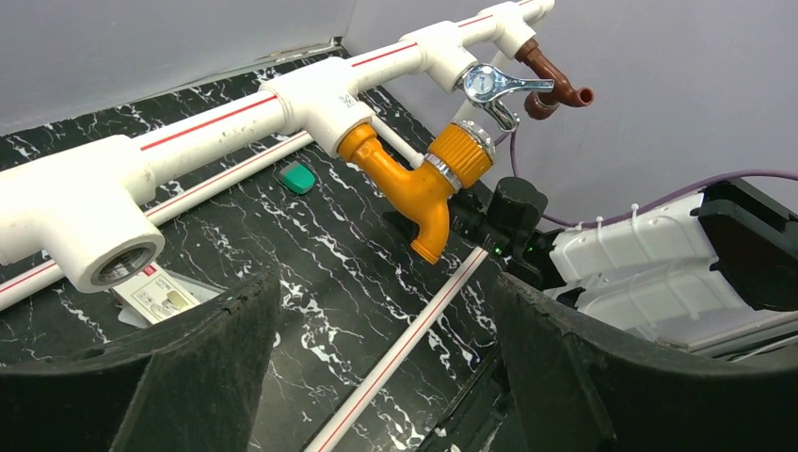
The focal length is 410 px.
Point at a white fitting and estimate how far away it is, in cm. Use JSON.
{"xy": [314, 89], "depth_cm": 24.9}
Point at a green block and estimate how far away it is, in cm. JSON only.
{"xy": [297, 178], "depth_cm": 68.6}
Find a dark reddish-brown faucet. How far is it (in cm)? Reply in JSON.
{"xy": [541, 103], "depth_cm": 47.8}
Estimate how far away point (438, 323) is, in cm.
65.7
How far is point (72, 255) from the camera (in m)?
0.16
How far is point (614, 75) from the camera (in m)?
0.66
